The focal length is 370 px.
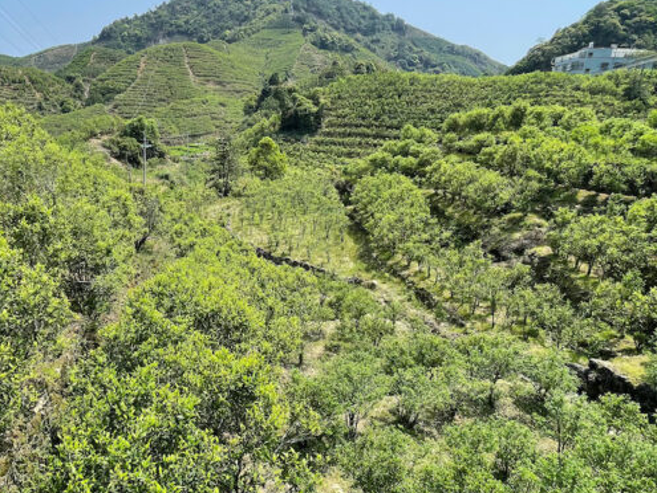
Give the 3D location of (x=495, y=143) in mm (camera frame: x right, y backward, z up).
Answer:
(22390, -57453, 15141)

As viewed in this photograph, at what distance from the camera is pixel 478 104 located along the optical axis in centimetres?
7583

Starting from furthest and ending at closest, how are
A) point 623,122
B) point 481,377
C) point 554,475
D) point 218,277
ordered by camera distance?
1. point 623,122
2. point 481,377
3. point 218,277
4. point 554,475

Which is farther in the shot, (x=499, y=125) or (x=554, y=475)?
(x=499, y=125)

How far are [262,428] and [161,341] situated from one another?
186 inches

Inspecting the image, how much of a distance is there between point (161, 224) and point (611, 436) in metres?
29.6

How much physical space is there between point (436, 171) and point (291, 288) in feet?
104

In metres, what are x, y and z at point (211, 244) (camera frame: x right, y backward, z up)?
(-9.89, -29.03, 0.25)

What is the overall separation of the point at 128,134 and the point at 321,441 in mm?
69828

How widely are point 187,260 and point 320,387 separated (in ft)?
33.9

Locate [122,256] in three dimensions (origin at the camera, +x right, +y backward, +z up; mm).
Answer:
(-11110, -18011, -526)

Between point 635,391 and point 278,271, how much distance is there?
2014 cm

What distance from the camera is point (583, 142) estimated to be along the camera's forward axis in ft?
161

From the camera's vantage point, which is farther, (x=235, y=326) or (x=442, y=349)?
(x=442, y=349)

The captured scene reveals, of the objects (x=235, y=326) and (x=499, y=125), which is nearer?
(x=235, y=326)

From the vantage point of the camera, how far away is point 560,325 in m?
30.0

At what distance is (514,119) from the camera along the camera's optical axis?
202 ft

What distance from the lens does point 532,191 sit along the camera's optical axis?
145 feet

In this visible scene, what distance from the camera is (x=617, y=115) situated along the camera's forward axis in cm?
6714

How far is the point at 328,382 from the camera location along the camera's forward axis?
17.6 m

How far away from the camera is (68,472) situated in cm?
860

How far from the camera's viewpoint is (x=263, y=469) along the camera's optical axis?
13.9 metres

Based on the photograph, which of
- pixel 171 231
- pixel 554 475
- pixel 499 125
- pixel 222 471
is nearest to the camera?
pixel 222 471
